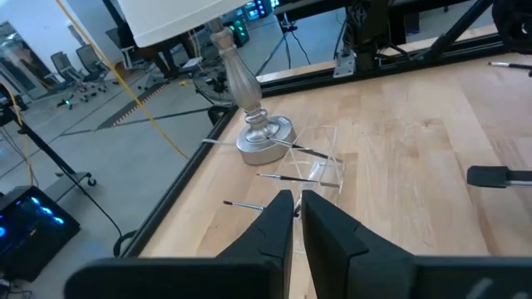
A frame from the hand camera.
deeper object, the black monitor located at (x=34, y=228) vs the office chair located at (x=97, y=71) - the office chair
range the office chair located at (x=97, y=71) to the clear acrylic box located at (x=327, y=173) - 6295 millimeters
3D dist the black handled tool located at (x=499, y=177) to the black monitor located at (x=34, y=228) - 2598 millimeters
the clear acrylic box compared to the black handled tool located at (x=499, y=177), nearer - the black handled tool
